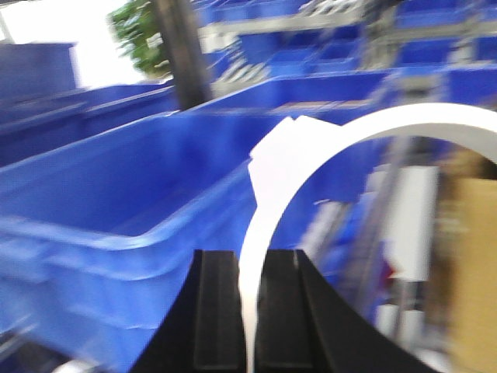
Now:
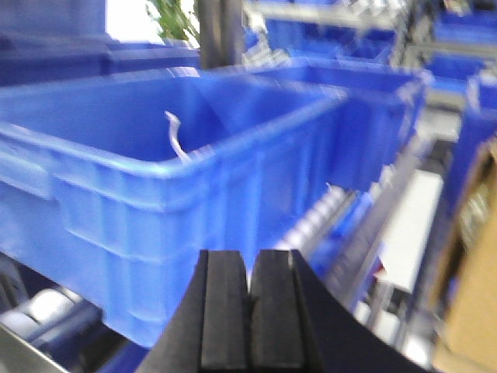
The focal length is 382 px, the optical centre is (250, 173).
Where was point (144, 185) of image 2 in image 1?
[129, 256]
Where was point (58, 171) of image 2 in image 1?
[45, 255]
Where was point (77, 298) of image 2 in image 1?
[88, 368]
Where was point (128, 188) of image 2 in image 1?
[115, 262]
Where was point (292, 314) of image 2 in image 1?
on the gripper
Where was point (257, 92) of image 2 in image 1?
[232, 121]
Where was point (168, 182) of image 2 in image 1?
[153, 248]
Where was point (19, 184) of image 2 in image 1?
[11, 274]
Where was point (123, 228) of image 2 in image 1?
[117, 301]
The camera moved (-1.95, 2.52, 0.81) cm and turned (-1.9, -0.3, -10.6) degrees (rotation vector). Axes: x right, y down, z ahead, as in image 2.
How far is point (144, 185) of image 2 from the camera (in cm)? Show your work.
Same point in image 1: (129, 256)
Lens distortion: small
Without the rotation = (129, 256) rotated by (1.9, 0.3, 10.6) degrees = (120, 220)
Parallax in y = 220 - 185 = 35 px
Pixels from centre = 220 - 173 = 47 px
Depth = (focal length * move down - pixels from centre * move ahead) / parallax = (382 * 2.52 - 47 * 0.81) / 35 = (962.64 - 38.07) / 35 = 924.57 / 35 = 26.4 cm
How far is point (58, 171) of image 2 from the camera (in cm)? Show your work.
Same point in image 1: (45, 255)
Lens distortion: small
Without the rotation = (45, 255) rotated by (1.9, 0.3, 10.6) degrees = (38, 203)
Parallax in y = 203 - 171 = 32 px
Pixels from centre = 203 - 173 = 30 px
Depth = (focal length * move down - pixels from centre * move ahead) / parallax = (382 * 2.52 - 30 * 0.81) / 32 = (962.64 - 24.3) / 32 = 938.34 / 32 = 29.3 cm
